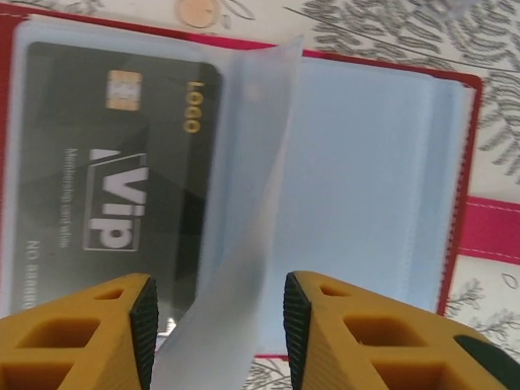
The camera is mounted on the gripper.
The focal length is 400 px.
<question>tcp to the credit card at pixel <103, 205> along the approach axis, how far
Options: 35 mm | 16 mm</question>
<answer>35 mm</answer>
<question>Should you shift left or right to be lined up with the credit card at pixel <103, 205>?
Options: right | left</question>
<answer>left</answer>
